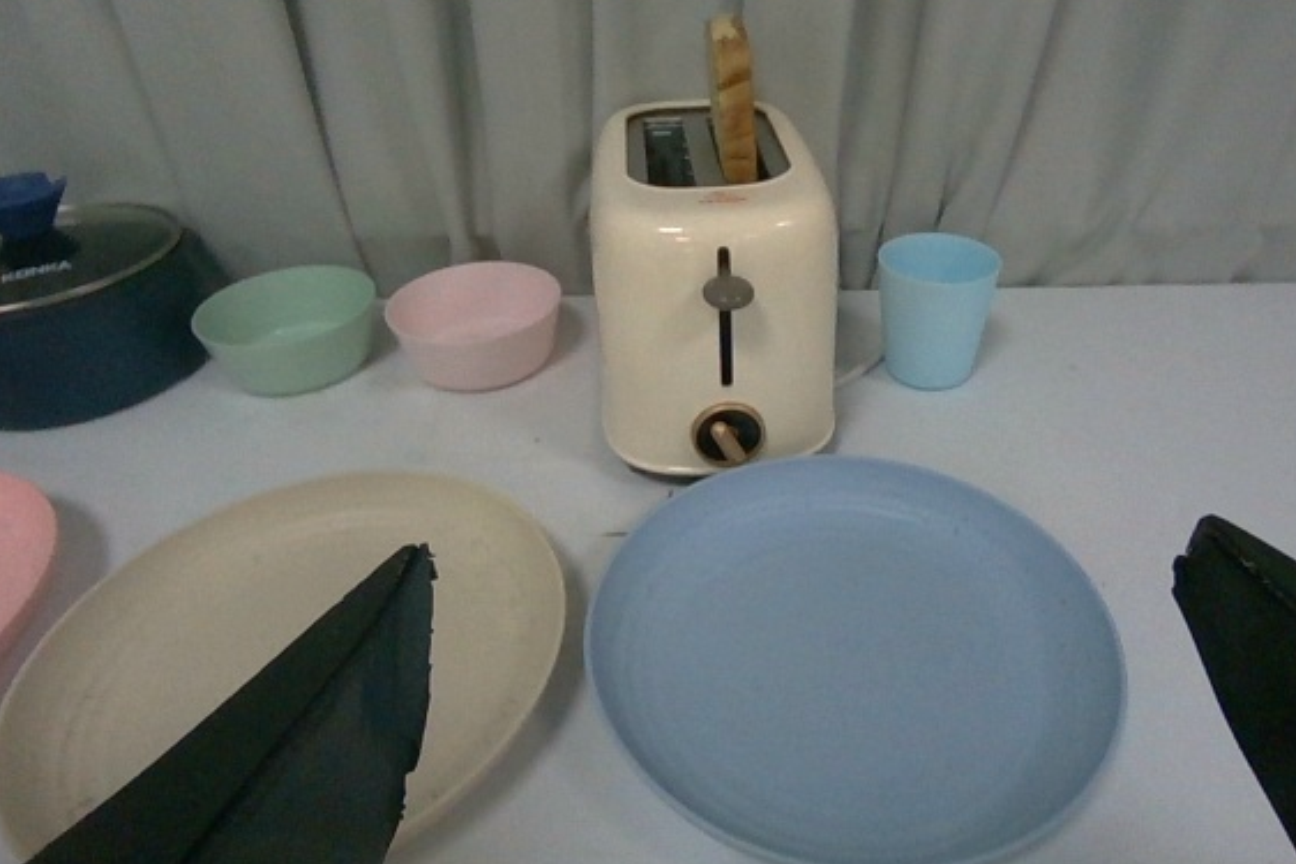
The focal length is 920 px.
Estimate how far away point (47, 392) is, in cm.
58.2
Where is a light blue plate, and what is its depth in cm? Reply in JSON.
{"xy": [854, 680], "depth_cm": 39.9}
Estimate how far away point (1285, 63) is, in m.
0.61
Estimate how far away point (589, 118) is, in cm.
63.3
